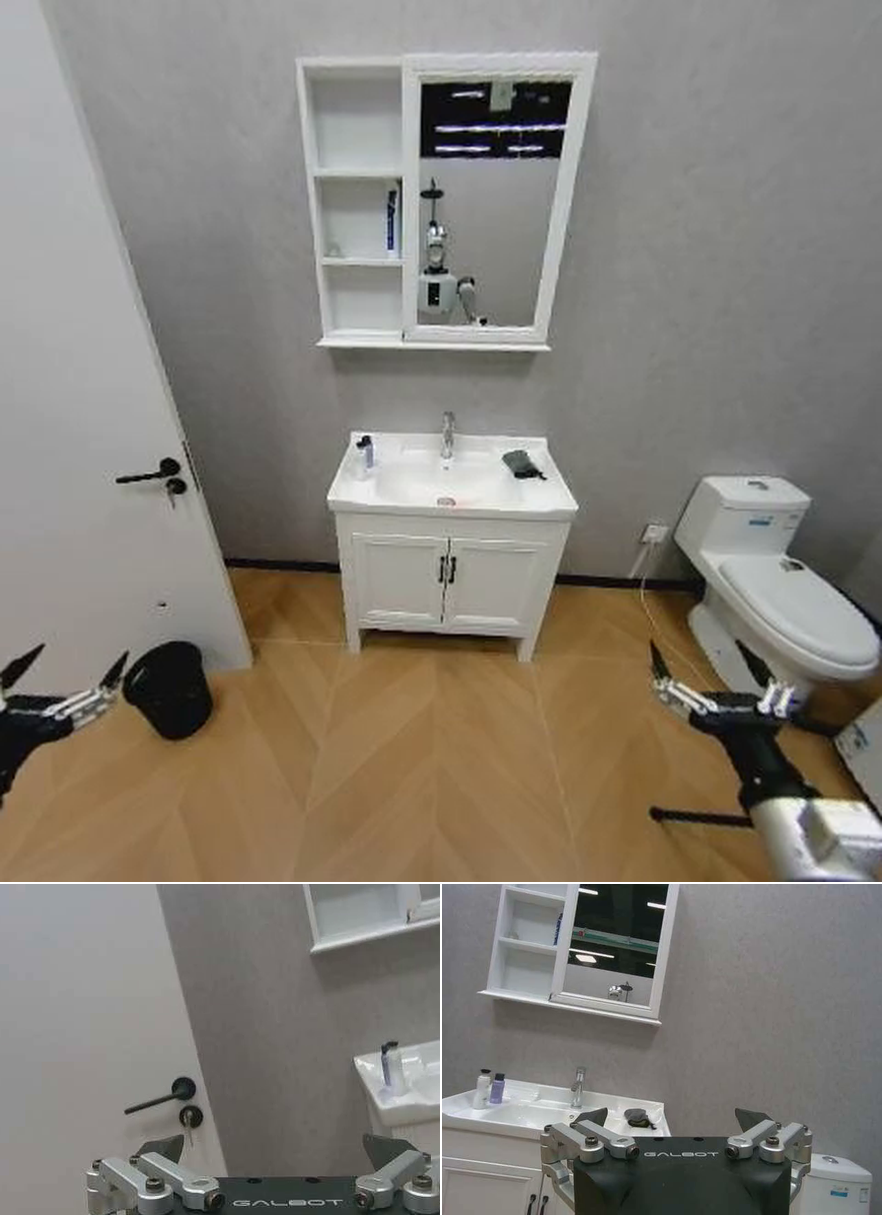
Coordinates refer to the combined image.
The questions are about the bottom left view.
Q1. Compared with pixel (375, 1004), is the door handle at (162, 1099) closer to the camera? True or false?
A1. true

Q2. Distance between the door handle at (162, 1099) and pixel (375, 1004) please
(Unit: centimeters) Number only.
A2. 77.1

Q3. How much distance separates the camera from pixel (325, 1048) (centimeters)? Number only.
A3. 128.8

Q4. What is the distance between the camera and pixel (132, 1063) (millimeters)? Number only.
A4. 850

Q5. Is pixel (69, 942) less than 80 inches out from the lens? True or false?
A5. true

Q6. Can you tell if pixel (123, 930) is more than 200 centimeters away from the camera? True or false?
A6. false

